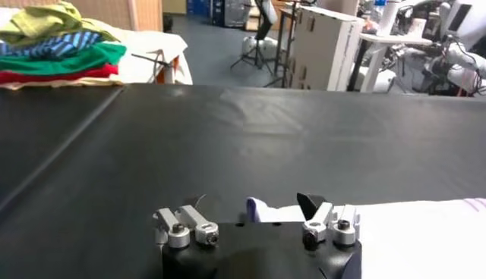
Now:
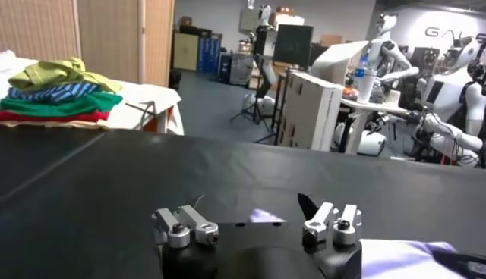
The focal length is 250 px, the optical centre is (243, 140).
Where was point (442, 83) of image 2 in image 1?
[469, 6]
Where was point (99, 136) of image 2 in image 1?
[116, 93]
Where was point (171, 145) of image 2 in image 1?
[194, 97]
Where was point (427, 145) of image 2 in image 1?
[444, 79]
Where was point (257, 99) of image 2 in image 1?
[258, 42]
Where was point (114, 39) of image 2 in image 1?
out of view
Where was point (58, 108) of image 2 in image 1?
[62, 63]
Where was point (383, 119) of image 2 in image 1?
[398, 53]
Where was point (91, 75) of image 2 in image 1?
[89, 22]
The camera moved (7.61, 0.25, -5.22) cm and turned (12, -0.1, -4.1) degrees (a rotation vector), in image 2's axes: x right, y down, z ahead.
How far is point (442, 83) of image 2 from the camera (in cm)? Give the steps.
In image 1: (469, 6)
Lens distortion: small
With the camera's turn undone = (469, 6) rotated by (-12, 0.1, 4.1) degrees = (459, 82)
Parallax in x = 459 - 442 = 17 px
Pixels from centre = 459 - 243 = 216 px
Depth = (focal length * move right - pixels from centre * move ahead) / parallax = (250 * 7.61 - 216 * (-5.22)) / 17 = (1902.5 - (-1127.52)) / 17 = 3030.02 / 17 = 178.2 cm
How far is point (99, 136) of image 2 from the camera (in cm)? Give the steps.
In image 1: (116, 93)
Lens distortion: small
With the camera's turn undone = (116, 93) rotated by (-12, 0.1, 4.1) degrees = (121, 137)
Parallax in x = 121 - 99 = 22 px
Pixels from centre = 121 - 243 = -122 px
Depth = (focal length * move right - pixels from centre * move ahead) / parallax = (250 * 7.61 - (-122) * (-5.22)) / 22 = (1902.5 - 636.84) / 22 = 1265.66 / 22 = 57.5 cm
